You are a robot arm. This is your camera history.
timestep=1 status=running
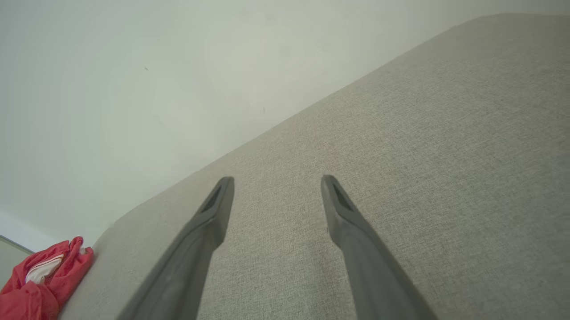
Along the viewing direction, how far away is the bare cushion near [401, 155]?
It's about 208 mm away.
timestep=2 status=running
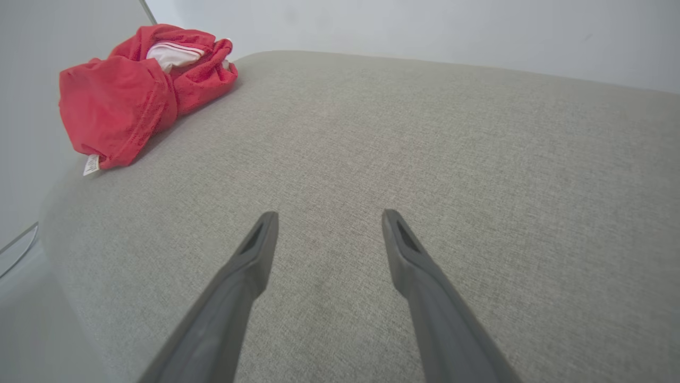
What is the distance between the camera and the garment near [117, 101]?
It's about 282 mm away.
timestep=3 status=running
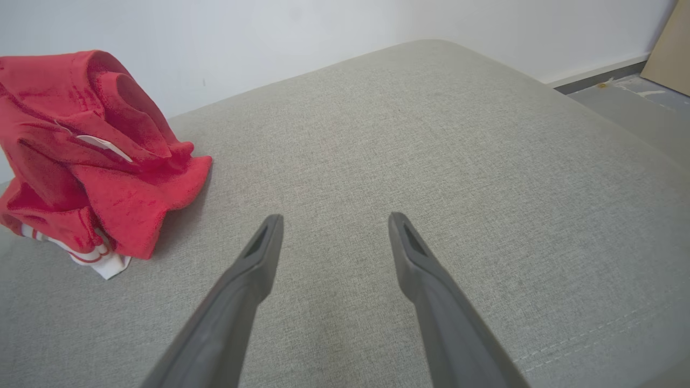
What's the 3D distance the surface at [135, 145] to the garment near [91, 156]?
I'd say 30 mm.
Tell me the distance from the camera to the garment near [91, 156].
It's roughly 193 mm from the lens.
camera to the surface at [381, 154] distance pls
It's 251 mm away.
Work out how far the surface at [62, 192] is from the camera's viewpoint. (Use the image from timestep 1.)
I'd estimate 777 mm.
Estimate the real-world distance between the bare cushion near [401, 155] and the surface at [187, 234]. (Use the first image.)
Somewhere around 201 mm.
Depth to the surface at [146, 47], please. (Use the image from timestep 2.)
About 354 mm.
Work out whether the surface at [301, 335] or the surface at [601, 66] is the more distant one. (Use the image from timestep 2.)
I think the surface at [601, 66].
